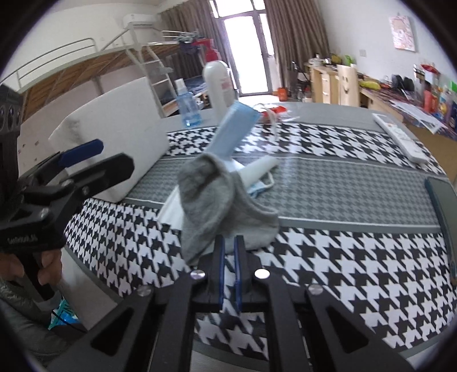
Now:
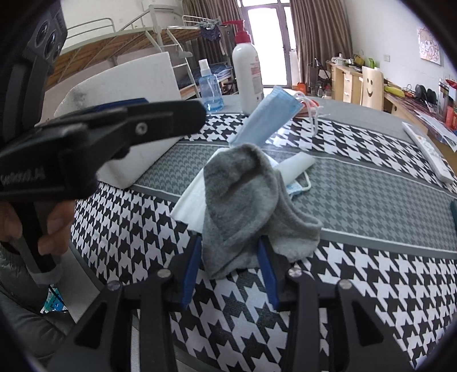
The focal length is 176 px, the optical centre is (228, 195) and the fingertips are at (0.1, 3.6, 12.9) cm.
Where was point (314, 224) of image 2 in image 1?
[271, 212]
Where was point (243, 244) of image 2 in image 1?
[212, 233]
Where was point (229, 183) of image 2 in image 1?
[197, 185]
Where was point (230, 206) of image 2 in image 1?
[198, 203]
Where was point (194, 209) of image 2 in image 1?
[175, 212]
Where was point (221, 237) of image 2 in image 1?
[194, 229]
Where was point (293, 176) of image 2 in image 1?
[256, 176]
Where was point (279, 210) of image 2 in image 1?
[239, 202]
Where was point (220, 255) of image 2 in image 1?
[193, 244]
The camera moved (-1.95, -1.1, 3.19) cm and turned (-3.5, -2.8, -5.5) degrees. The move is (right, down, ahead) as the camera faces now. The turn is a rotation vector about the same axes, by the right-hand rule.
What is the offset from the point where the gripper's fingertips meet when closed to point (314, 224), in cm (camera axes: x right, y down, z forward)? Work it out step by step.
Match in image 1: (271, 212)
Lens distortion: too large to triangulate
Estimated depth ≈ 11.9 cm
Right of the camera ≈ 6.4 cm
Down from the camera ≈ 2.2 cm
Offset = (right, down, depth) - fingertips = (6.4, 2.2, 11.9) - (0.1, 3.6, 12.9) = (6.3, -1.4, -1.0) cm
Between the fingers? no
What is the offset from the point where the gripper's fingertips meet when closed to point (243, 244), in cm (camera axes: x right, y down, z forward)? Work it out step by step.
Match in image 1: (212, 233)
Lens distortion: small
Without the rotation = (212, 233) rotated by (3.5, 2.8, 5.5) degrees = (218, 221)
Disparity in x = 218 - 243 = -25 px
Pixels from centre = 218 - 228 = -10 px
Depth = (focal length × move right - pixels from centre × move ahead) / disparity = (176 × (-1.95) - (-10) × 3.19) / (-25) = (-343.2 - (-31.9)) / (-25) = -311.3 / (-25) = 12.5 cm
Right of the camera ≈ 1.1 cm
Down from the camera ≈ 3.6 cm
Offset = (right, down, depth) - fingertips = (1.1, 3.6, 12.5) - (0.1, 3.6, 12.9) = (1.0, 0.0, -0.4) cm
Between the fingers? yes
